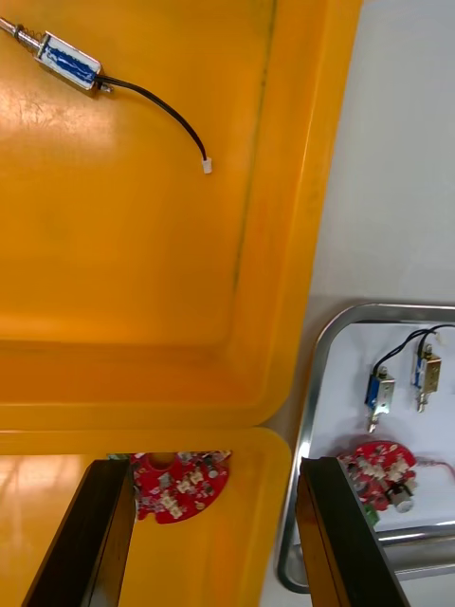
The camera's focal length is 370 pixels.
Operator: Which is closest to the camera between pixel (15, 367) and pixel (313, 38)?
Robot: pixel (313, 38)
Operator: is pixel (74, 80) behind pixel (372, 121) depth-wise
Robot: no
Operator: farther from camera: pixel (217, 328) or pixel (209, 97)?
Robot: pixel (217, 328)
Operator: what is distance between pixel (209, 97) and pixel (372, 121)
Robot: 111 millimetres
